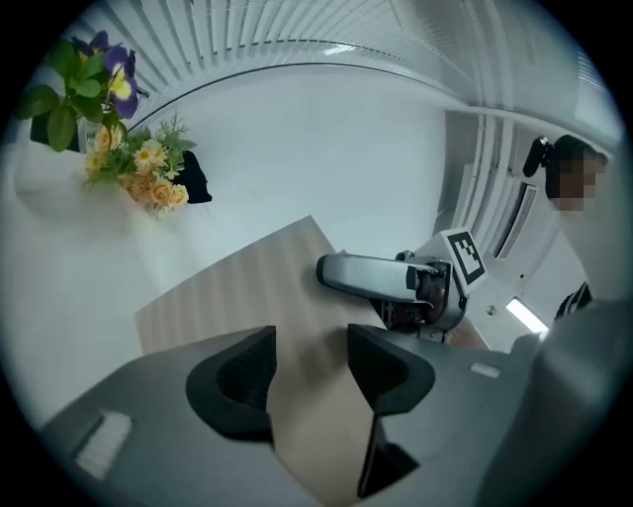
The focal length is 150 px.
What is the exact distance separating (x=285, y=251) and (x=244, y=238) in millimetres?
577

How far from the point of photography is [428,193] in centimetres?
115.6

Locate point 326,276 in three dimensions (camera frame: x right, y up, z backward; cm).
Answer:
(0.7, -1.9, -10.8)

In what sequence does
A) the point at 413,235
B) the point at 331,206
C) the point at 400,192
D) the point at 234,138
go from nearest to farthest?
the point at 234,138, the point at 331,206, the point at 400,192, the point at 413,235

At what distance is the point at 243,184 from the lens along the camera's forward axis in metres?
0.52

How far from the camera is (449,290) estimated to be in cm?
10.2

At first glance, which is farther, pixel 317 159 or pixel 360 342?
pixel 317 159

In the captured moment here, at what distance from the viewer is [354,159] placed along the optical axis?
680 millimetres

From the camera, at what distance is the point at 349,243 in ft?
3.19

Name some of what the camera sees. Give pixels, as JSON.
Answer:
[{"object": "flowers", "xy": [130, 167]}]

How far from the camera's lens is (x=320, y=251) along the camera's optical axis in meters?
0.14

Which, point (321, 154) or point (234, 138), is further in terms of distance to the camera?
point (321, 154)

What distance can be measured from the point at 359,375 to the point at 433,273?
0.346 ft

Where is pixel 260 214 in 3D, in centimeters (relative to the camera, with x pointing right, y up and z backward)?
(-24.8, 16.0, -61.7)

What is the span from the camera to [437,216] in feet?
4.84

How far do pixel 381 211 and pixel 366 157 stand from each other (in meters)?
0.39

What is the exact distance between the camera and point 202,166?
0.42 m

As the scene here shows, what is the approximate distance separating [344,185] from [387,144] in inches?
15.11
